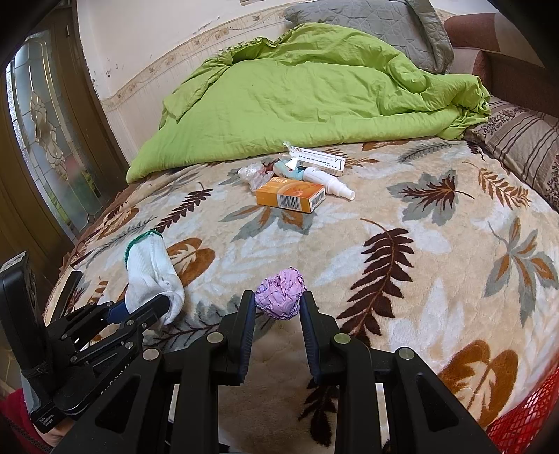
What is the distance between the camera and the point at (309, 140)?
approx. 48.3 centimeters
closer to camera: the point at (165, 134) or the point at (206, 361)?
the point at (206, 361)
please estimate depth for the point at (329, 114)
approx. 49.1 centimeters
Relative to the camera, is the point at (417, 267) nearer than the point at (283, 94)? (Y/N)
Y
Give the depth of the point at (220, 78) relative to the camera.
approx. 57.4 centimeters
